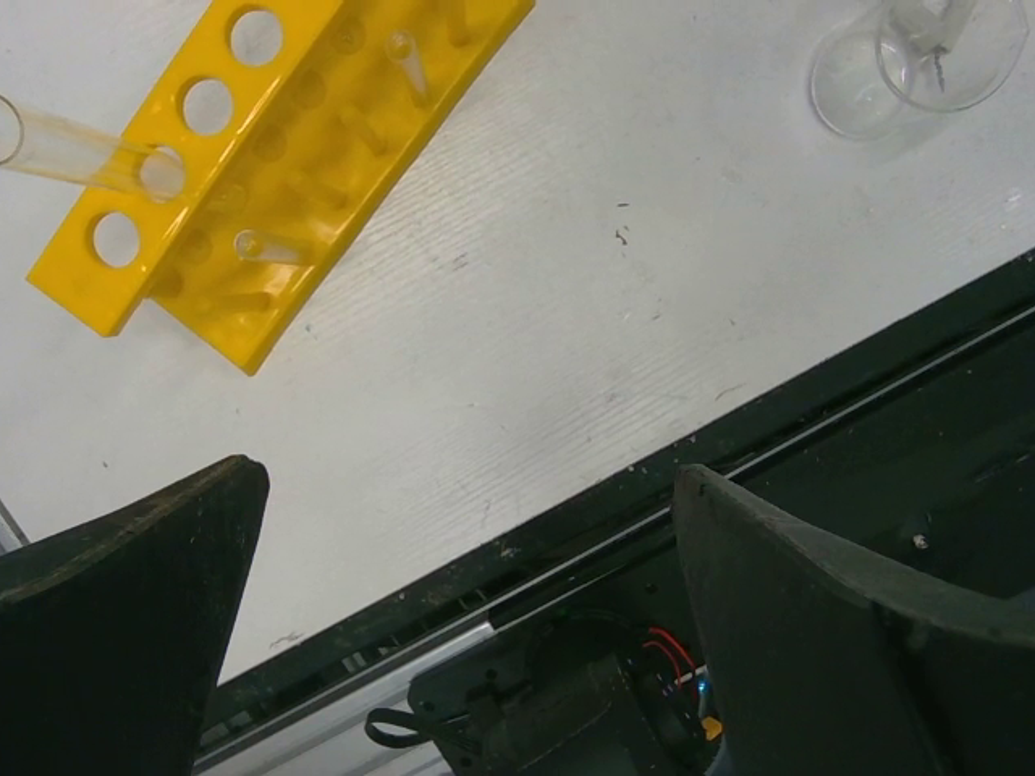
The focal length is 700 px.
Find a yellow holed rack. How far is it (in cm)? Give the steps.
Location: (343, 105)
Opposite edges: (173, 59), (373, 211)
Size in pixels = sqrt((373 - 173)^2 + (211 - 59)^2) = 251 px
Actual size: about 11.3 cm
Depth = focal length * actual size / size in pixels = 700 * 11.3 / 251 = 31.5 cm
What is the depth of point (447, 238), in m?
0.359
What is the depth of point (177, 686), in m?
0.109
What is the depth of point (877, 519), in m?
0.375
